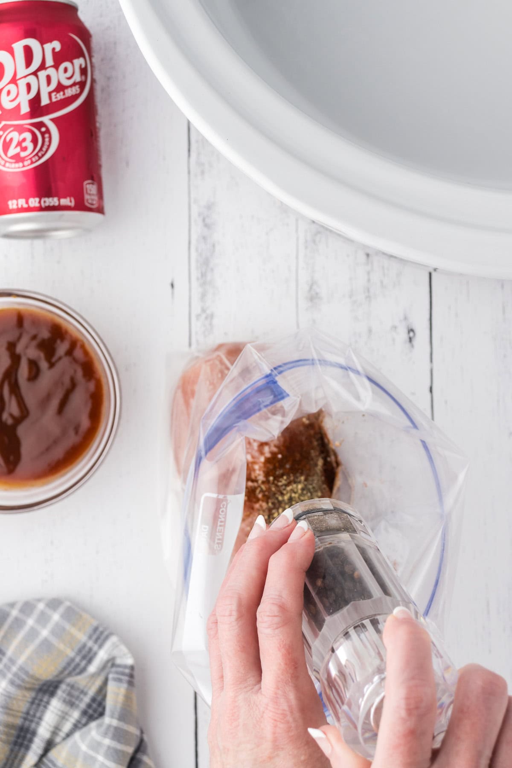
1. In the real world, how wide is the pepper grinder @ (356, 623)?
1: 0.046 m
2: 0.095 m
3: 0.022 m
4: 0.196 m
1
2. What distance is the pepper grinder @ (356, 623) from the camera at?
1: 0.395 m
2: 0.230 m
1
